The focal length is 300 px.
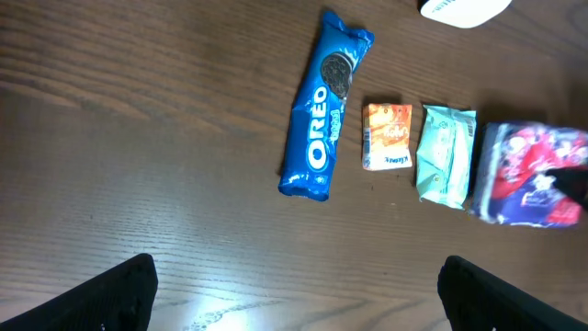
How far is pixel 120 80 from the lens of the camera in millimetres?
280

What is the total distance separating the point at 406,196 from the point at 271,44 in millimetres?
246

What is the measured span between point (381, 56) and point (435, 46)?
3.08 inches

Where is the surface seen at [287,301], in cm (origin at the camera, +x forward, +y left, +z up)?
(34.8, 1.1, -15.8)

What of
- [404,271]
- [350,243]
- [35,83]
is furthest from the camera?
[404,271]

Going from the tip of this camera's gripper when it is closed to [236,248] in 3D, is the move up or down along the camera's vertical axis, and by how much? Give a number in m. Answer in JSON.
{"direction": "down", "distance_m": 0.056}

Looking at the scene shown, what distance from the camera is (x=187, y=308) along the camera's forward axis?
0.317 metres

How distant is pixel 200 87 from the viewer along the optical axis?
0.301 m

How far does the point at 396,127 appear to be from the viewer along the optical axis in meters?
0.332

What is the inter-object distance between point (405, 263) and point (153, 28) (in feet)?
1.302

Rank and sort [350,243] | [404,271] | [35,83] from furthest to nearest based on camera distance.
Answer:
[404,271], [350,243], [35,83]

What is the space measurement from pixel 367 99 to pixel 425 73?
0.295 feet

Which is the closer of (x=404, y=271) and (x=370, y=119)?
(x=370, y=119)

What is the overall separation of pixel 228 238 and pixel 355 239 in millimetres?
152

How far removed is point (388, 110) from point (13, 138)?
36.1 centimetres

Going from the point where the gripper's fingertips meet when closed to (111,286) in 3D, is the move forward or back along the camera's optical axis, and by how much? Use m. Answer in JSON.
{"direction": "back", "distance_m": 0.022}

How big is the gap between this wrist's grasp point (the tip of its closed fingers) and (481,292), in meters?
0.052

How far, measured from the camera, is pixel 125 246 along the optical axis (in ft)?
0.966

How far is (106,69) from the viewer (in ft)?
0.906

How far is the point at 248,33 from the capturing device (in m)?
0.309

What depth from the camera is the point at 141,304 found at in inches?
3.42

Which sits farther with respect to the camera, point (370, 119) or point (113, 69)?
point (370, 119)

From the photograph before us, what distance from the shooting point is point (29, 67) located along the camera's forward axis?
26.0cm

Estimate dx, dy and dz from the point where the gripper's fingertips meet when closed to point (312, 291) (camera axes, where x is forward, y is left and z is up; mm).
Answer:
(261, -20, -117)

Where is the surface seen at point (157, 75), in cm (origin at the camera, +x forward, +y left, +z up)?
(28.9, 13.5, 8.8)

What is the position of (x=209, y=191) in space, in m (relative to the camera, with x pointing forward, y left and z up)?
(0.312, 0.092, -0.027)

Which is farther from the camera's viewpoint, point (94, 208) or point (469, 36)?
point (469, 36)
